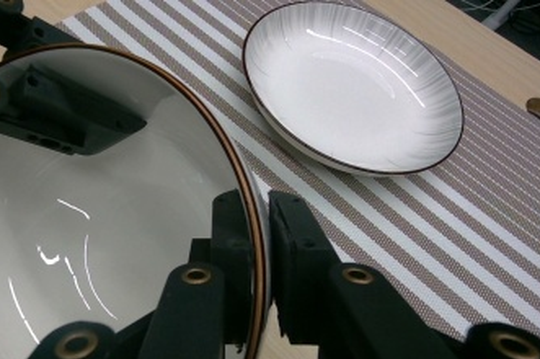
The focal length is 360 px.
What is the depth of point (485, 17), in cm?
167.7
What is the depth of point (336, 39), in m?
0.327
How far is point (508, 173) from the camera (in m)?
0.301
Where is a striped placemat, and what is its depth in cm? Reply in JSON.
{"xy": [459, 226], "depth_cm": 26.6}
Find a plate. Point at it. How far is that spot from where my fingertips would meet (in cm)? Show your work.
Where the fingertips would meet: at (252, 216), depth ≈ 11.2 cm
Plate: at (353, 88), depth ≈ 30.6 cm
Ahead = object depth − fingertip depth = 30.6 − 11.2 = 19.4 cm
Right of the fingertips ≈ 10.3 cm
Down from the fingertips ≈ -9.9 cm
Straight-line distance = √(ahead² + right² + down²) = √(19.4² + 10.3² + (-9.9)²) = 24.1 cm
